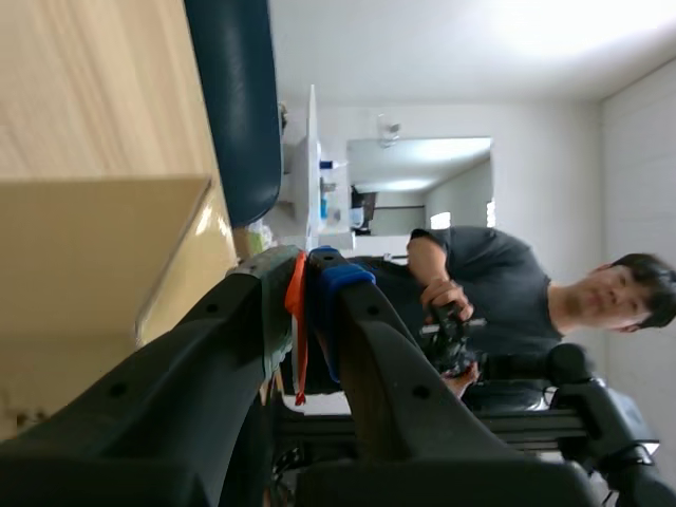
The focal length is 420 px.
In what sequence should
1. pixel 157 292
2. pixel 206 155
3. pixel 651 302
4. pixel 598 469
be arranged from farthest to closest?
1. pixel 651 302
2. pixel 598 469
3. pixel 206 155
4. pixel 157 292

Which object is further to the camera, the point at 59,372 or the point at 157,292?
the point at 157,292

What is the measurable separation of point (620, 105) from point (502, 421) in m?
2.296

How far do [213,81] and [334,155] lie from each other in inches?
84.34

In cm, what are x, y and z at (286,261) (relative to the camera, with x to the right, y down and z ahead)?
(-1.5, 0.3, 11.1)

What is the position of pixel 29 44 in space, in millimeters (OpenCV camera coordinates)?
(-167, -109, 217)

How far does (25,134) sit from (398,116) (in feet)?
8.258

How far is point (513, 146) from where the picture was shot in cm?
252.4

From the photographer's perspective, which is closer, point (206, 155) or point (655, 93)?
point (206, 155)

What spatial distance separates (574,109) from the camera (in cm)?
249.7

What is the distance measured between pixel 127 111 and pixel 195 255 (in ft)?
0.671

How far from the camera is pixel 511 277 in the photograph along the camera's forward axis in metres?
1.070

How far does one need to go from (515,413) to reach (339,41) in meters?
1.693

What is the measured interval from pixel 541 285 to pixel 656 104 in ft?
5.576

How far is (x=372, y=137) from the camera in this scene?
8.419ft

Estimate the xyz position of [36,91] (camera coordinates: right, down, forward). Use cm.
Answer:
(-16.6, -8.6, 22.0)

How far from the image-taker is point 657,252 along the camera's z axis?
6.884 ft

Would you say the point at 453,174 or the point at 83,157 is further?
the point at 453,174

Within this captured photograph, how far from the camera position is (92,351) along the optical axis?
0.115 meters

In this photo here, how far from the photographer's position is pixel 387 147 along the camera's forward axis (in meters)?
2.645

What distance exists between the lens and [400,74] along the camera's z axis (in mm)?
2171

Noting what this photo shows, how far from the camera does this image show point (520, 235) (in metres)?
2.539

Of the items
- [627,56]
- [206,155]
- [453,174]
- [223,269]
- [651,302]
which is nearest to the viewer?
[223,269]
